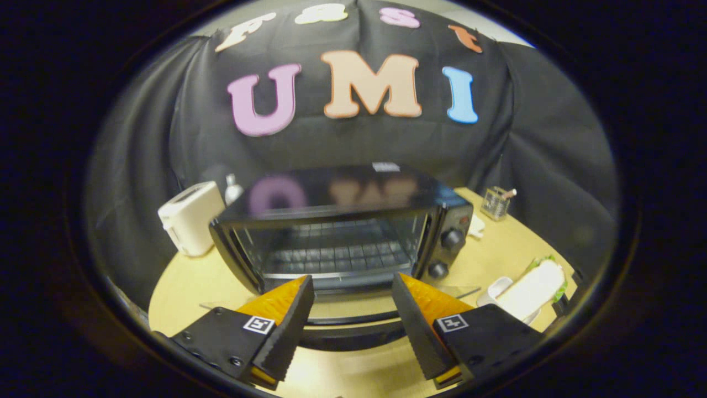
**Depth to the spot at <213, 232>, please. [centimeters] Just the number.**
16.0

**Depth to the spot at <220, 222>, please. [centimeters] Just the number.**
16.0

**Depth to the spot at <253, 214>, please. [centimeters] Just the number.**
17.4

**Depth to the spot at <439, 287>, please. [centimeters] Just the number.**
27.7

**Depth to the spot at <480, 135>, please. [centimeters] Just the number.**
60.9

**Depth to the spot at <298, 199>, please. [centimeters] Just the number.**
21.0

